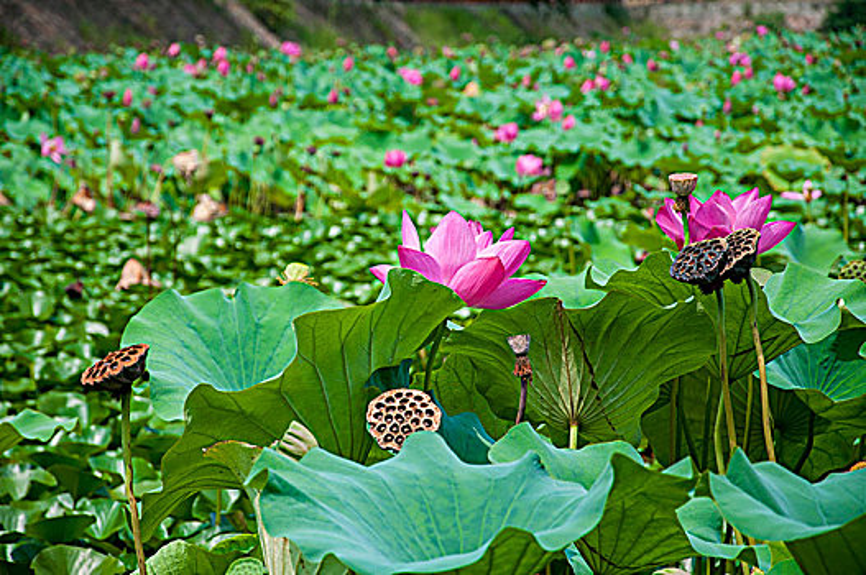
> Looking at the green lotus stem at (761,372), how wide is it? Measure in m.
approx. 0.01 m
> Please tell me how long the small lotus bud on stem at (521,368) is. Measure in m.
approx. 0.11 m
> Find the distance between the large green lotus leaf at (306,388) and the small lotus bud on stem at (521,368). Measure in m.
approx. 0.31 m
> What is the longest measurement of the brown lotus seed pod at (401,416)? Measure in m.
approx. 0.09 m
